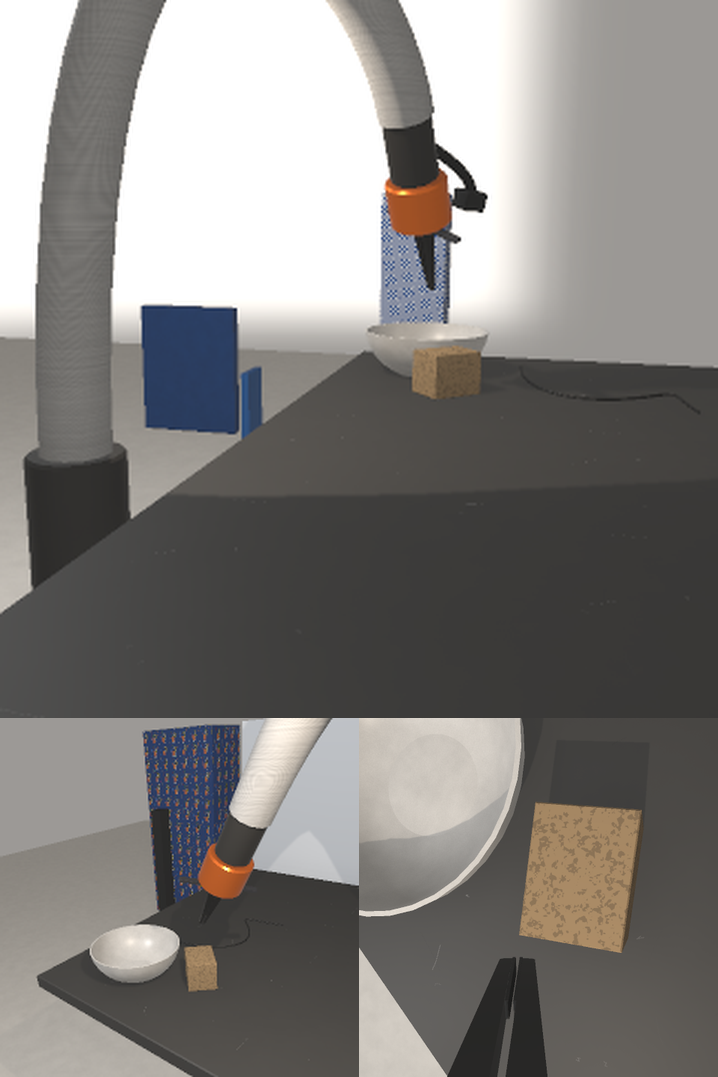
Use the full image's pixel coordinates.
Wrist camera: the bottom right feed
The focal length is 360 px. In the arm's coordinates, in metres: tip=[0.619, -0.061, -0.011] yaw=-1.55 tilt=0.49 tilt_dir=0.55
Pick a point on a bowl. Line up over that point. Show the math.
Bowl: at (408, 806)
Going straight down, the gripper lands at: (575, 931)
Error right in the picture ≈ -0.138 m
Error up in the picture ≈ 0.084 m
Picture right, in the arm's axes = (cos(yaw), sin(yaw)) = (cos(-1.55), sin(-1.55)) = (0.021, -1.000)
Picture up, in the arm's axes = (-sin(yaw), cos(yaw)) = (1.000, 0.021)
Move = error right × picture right + error up × picture up = -0.138 × (0.021, -1.000) + 0.084 × (1.000, 0.021) = (0.081, 0.140) m
Goal = tip + move = (0.619, -0.061) + (0.081, 0.140) = (0.700, 0.079) m
Length of the move = √(0.081² + 0.140²) = 0.162 m
Lined up to begin with (within 0.02 m)? 0.162 ≥ 0.02, so no
